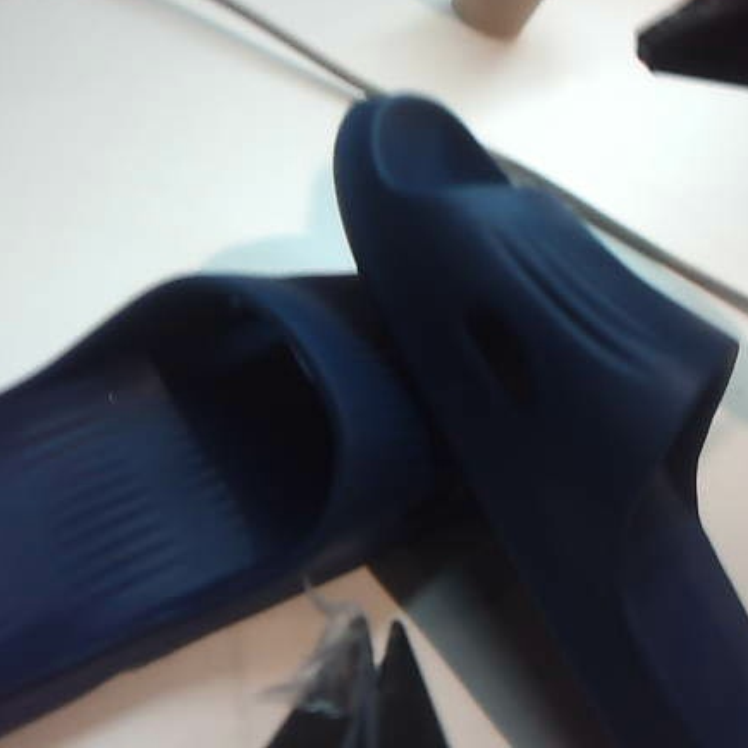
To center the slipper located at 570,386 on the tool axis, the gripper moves 1.7 in to the right and 1.7 in down.
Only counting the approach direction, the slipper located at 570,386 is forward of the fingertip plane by 5.0 in.
